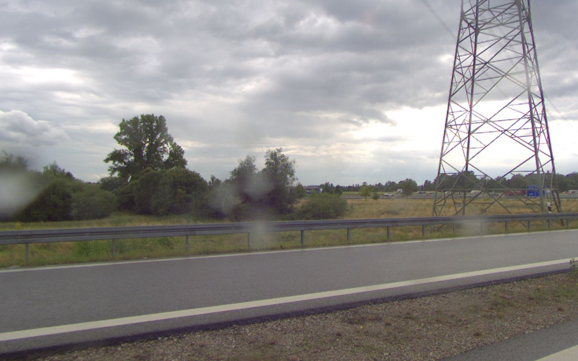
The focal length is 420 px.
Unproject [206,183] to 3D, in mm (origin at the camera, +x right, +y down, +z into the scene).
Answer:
(-15441, 600, 76938)

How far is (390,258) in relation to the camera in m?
9.54

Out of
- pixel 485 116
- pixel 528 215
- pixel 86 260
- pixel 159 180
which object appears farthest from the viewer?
pixel 159 180

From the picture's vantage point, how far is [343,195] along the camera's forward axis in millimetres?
58536

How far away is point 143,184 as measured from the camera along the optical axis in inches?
2942

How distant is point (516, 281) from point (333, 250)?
4503 mm

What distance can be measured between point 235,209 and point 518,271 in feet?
153

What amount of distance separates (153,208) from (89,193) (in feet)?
35.5

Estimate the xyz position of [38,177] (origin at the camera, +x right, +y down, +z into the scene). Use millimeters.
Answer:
(-37098, -374, 60309)

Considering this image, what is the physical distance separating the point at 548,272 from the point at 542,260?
1.20 meters

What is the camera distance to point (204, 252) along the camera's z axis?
432 inches

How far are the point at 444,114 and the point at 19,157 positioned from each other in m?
69.7

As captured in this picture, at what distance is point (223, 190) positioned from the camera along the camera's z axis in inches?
2469

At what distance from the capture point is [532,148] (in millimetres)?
38933

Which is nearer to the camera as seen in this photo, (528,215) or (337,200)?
(528,215)

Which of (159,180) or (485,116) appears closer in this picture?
(485,116)

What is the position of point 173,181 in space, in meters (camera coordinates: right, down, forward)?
(-19.29, 0.11, 68.80)

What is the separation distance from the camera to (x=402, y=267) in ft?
27.4

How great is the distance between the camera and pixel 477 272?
26.4ft

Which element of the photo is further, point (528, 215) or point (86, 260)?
point (528, 215)

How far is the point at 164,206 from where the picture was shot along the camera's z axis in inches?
2636

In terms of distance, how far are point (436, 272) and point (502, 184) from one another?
36.8 meters

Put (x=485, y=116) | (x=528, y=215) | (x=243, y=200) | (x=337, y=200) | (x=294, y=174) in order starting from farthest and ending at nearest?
(x=294, y=174)
(x=337, y=200)
(x=243, y=200)
(x=485, y=116)
(x=528, y=215)
